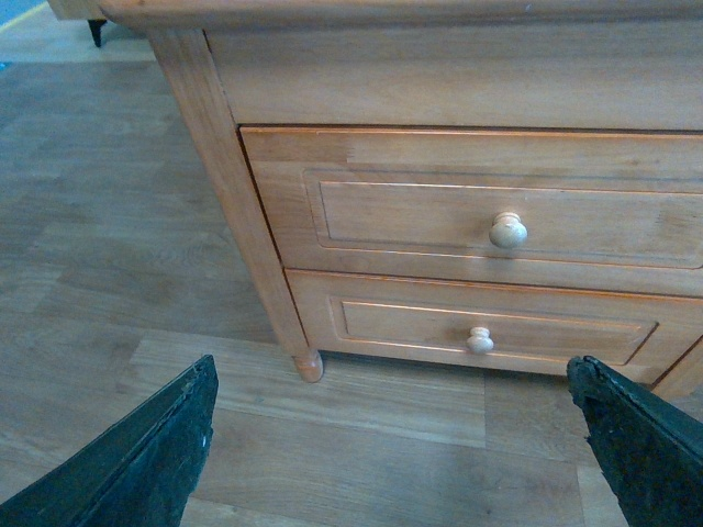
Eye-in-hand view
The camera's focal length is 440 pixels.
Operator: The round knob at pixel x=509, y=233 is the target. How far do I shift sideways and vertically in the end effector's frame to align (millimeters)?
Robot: Right by 99mm, then down by 59mm.
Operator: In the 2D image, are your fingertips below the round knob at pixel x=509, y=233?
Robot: Yes.
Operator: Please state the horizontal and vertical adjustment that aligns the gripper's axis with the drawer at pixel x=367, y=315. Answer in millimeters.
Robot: Right by 6mm, then down by 195mm.
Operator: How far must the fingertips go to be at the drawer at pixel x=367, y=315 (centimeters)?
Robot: 34.6cm.
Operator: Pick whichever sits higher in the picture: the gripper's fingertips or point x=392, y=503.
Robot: The gripper's fingertips.
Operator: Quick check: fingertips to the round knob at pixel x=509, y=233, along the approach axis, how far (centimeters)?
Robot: 19.6cm.
